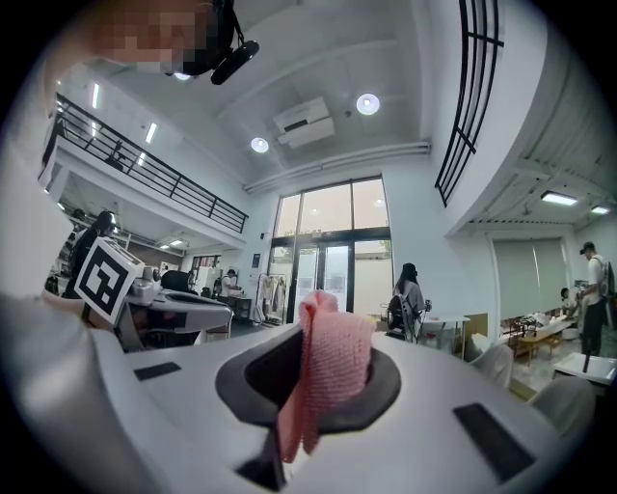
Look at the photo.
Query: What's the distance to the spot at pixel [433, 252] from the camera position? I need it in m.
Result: Estimated at 2.538 meters.
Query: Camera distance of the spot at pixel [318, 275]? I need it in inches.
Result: Depth: 148.2 inches.
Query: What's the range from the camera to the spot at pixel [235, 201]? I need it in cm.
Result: Around 479.0 centimeters.
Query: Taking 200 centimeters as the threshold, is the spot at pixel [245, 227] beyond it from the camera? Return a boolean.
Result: True
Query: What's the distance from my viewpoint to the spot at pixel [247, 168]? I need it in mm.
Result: Close to 4934 millimeters.
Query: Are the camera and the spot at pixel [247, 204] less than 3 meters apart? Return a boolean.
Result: False
